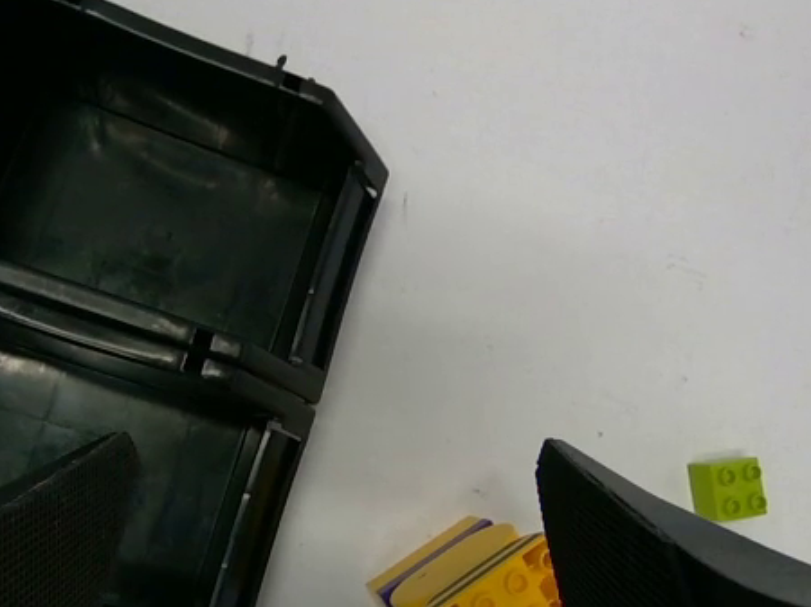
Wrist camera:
> Answer with the object that is smaller in real life, the black tray at (94,159) or the lime-green brick at (727,487).
The lime-green brick
> If the black tray at (94,159) stays put, which way does the lime-green brick at (727,487) go to reach it, right or left?
Left
> Which is it in the photo: is the black tray at (94,159) up or down from the lime-green brick at (727,487)?
Up
